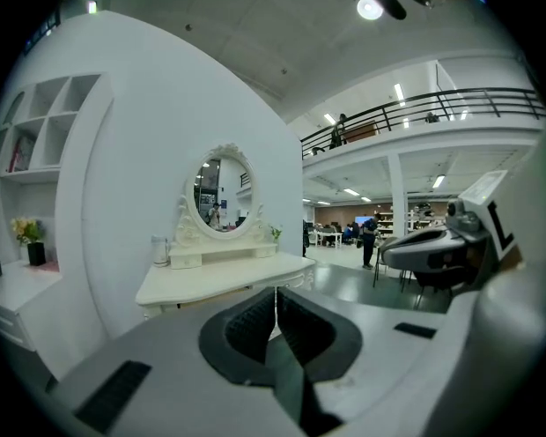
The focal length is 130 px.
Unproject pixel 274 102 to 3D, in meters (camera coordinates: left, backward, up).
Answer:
(-0.048, -4.392, 4.736)

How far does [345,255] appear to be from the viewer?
381.2 centimetres

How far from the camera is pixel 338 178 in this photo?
393.9 centimetres

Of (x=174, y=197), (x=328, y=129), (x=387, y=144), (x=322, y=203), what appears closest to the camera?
(x=174, y=197)

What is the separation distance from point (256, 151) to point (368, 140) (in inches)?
102.87

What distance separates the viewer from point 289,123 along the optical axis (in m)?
4.638

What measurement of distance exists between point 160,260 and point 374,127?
424.5 centimetres

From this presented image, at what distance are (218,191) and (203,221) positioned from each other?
0.810 feet

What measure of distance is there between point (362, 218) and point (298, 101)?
5635mm

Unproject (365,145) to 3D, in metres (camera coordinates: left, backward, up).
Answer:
(-1.932, -2.249, 1.540)

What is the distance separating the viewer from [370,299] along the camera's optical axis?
55.50 inches

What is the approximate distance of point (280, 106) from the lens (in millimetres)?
4459

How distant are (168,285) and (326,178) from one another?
459.0 centimetres

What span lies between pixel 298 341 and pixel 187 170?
3.261 feet

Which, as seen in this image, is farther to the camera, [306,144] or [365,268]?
[306,144]

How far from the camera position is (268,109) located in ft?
3.962

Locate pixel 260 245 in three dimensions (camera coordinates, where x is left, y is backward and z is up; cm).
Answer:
(9.6, -97.3, -20.2)

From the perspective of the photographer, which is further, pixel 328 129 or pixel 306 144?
pixel 306 144

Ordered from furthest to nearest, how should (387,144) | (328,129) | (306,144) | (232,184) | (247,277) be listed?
(306,144) → (328,129) → (387,144) → (232,184) → (247,277)

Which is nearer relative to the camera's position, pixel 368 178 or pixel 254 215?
pixel 254 215

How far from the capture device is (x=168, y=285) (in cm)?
44.0

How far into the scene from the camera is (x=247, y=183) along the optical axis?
105.5 cm

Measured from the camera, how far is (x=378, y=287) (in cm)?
167.7
